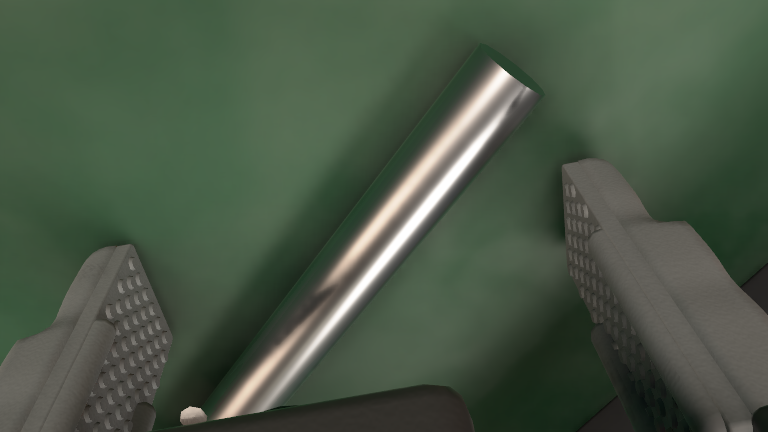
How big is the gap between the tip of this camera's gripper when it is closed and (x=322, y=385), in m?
0.045

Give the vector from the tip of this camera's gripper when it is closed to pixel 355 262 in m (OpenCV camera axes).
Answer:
(0.000, 0.001, -0.014)

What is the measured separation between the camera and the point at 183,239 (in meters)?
0.154

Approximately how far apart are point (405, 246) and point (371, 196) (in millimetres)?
12

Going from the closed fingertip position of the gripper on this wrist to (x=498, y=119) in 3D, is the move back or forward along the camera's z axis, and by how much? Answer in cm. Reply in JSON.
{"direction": "back", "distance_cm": 3.0}

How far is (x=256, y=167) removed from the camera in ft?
0.481

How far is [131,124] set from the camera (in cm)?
13.9

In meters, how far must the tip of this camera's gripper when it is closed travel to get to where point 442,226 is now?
0.021

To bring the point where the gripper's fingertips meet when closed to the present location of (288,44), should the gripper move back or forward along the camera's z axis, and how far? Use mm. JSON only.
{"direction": "back", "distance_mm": 25}

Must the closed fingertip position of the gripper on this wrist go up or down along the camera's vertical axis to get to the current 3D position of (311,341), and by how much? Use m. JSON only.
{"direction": "down", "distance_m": 0.019}

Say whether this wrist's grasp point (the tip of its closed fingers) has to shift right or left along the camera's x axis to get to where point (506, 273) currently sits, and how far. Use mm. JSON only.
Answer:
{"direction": "right", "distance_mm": 36}

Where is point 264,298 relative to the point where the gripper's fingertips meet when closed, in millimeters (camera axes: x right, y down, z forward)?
(-22, 11, 8)

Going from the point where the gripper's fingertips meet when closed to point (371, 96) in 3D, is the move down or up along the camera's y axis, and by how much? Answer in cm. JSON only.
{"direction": "up", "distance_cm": 3.3}

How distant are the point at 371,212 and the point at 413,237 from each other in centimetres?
1.0

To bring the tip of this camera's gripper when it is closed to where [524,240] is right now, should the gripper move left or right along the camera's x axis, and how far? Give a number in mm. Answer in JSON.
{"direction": "right", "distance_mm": 39}

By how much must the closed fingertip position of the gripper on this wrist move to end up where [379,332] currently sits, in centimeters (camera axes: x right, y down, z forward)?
(0.5, 2.0, 1.7)

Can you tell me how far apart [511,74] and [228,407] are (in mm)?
101

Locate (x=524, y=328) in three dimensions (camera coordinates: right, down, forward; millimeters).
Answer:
(36, 29, 179)

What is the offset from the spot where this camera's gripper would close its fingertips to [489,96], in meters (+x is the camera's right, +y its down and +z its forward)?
(0.025, -0.031, -0.032)

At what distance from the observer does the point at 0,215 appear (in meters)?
0.147
